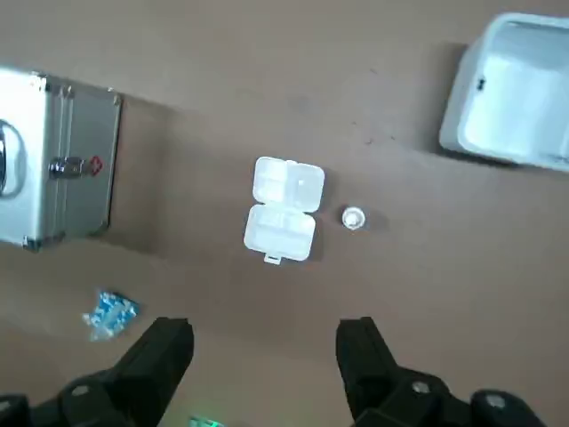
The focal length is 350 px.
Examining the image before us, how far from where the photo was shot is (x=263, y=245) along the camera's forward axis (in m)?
0.567

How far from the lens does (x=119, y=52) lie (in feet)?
1.885

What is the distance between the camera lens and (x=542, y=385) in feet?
1.781

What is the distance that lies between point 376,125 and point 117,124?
0.434 m

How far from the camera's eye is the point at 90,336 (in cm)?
69.1

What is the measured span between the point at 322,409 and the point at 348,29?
64.1 cm

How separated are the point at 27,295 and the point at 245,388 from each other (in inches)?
19.39

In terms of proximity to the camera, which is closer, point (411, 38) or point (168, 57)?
point (411, 38)

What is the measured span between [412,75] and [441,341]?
421 millimetres

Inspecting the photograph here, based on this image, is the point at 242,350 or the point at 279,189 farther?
the point at 242,350

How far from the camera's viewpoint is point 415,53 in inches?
19.40

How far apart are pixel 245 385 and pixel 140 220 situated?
0.367 m

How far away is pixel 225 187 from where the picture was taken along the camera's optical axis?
58.4 centimetres

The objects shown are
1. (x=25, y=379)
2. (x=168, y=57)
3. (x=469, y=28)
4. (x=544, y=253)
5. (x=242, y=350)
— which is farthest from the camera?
(x=25, y=379)

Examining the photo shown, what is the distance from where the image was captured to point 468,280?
1.758ft

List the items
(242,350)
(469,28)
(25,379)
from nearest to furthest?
(469,28) < (242,350) < (25,379)

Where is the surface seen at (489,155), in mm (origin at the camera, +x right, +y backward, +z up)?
(232, -392, 71)

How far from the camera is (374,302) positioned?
0.571 m

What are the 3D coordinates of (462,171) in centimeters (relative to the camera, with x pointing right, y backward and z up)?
(26.1, -50.9, 6.8)

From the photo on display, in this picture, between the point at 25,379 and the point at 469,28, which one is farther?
the point at 25,379

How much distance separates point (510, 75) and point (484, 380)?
473mm

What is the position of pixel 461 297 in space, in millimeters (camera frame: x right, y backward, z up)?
(277, -542, -128)

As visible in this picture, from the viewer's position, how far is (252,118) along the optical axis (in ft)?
1.818
